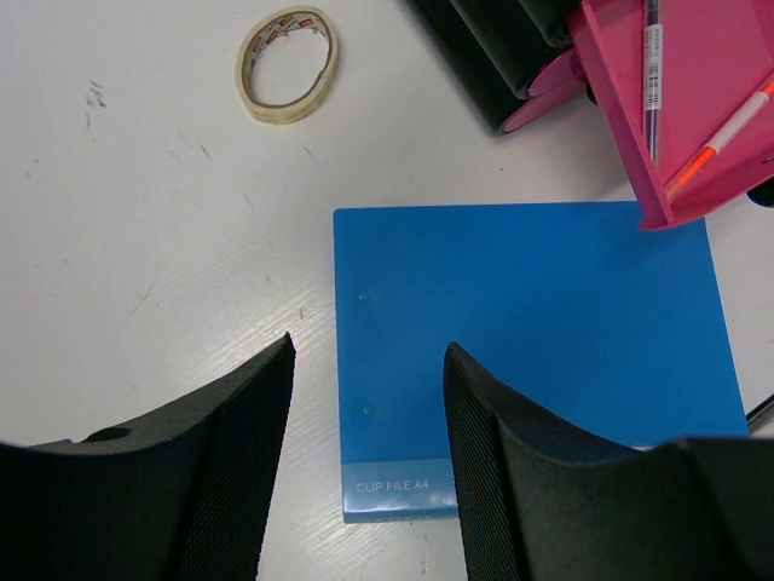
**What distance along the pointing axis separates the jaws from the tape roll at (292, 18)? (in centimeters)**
Roughly 35.0 centimeters ahead of the tips.

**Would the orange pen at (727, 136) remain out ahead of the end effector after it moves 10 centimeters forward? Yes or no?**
yes

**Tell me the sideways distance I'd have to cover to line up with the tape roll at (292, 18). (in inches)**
Just about 3.1 inches left.

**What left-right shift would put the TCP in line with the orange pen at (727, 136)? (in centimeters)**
My estimate is 21.5 centimeters right.

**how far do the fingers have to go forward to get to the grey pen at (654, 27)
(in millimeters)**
Roughly 216 millimeters ahead of the tips.

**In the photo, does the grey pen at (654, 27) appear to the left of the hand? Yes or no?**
no

